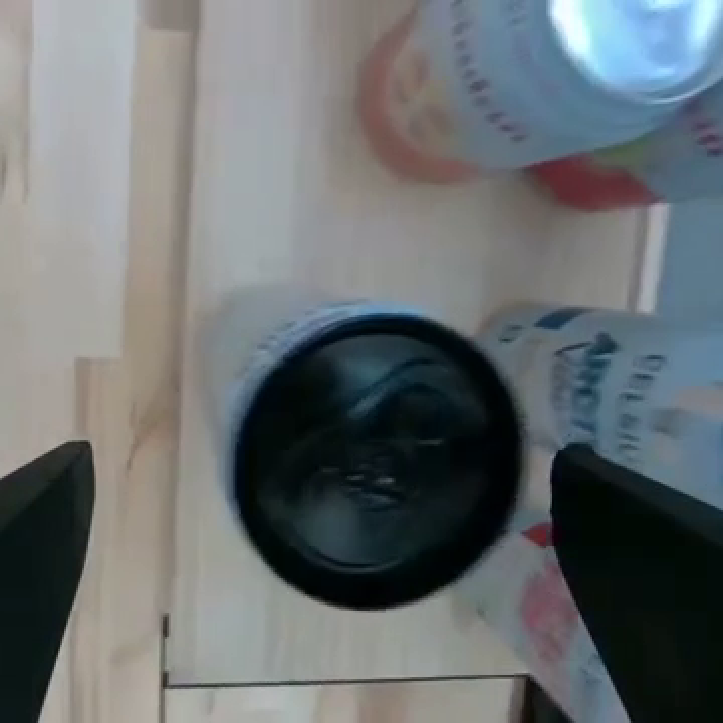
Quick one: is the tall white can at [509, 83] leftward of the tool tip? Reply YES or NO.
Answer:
NO
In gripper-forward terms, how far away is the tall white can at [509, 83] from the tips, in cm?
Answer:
Close to 7.9 centimetres.
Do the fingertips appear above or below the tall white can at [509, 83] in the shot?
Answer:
In the shot, the fingertips are below the tall white can at [509, 83].
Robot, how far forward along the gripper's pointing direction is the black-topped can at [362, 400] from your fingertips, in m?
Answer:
Still 0.014 metres.
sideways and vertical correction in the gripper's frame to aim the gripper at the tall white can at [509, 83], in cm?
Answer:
It's 4.8 centimetres to the right and 6.6 centimetres up in the gripper's frame.
